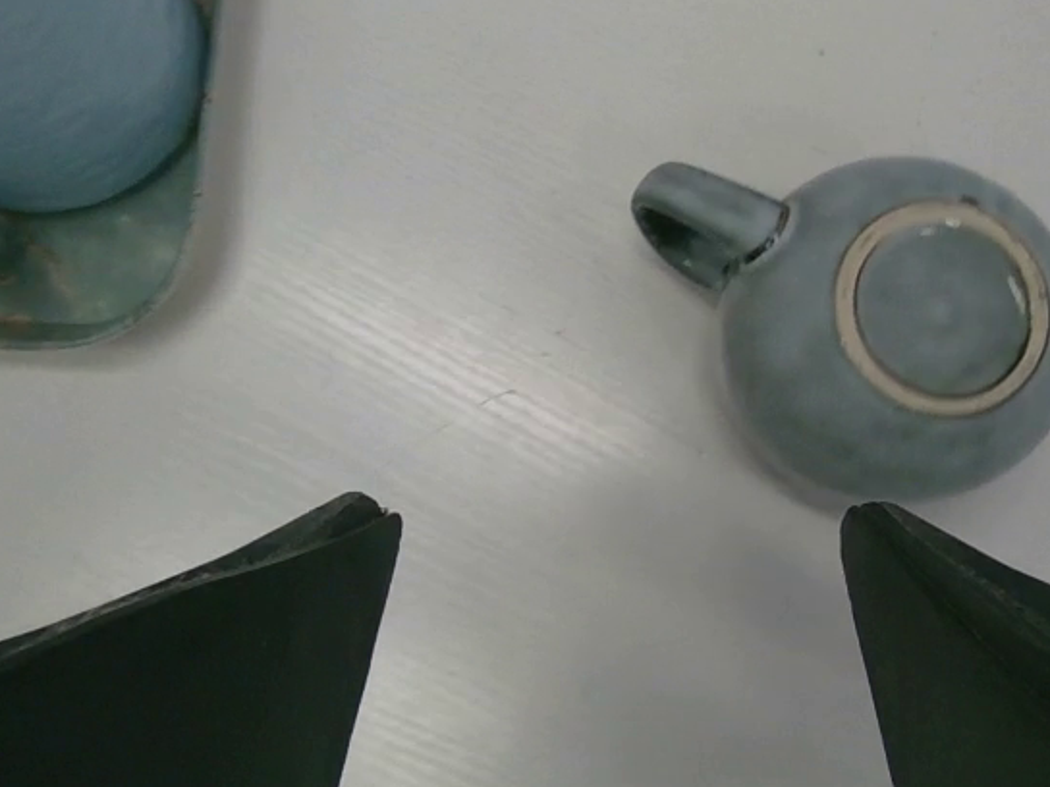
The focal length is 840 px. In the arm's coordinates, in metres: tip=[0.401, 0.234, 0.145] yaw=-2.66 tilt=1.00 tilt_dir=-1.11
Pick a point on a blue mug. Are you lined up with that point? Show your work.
Blue mug: pixel (14, 56)
Spot straight below the gripper: (611, 513)
Error right in the image ≈ -0.153 m
Error up in the image ≈ 0.114 m
Image right, in the arm's axes = (cos(yaw), sin(yaw)) = (cos(-2.66), sin(-2.66)) = (-0.886, -0.463)
Image up, in the arm's axes = (-sin(yaw), cos(yaw)) = (0.463, -0.886)
Move = error right * image right + error up * image up = -0.153 * (-0.886, -0.463) + 0.114 * (0.463, -0.886) = (0.188, -0.030) m
Goal = tip + move = (0.401, 0.234) + (0.188, -0.030) = (0.589, 0.204) m
Length of the move = sqrt(0.188^2 + (-0.030)^2) = 0.190 m
Lined up (within 0.02 m)? 0.190 >= 0.02, so no
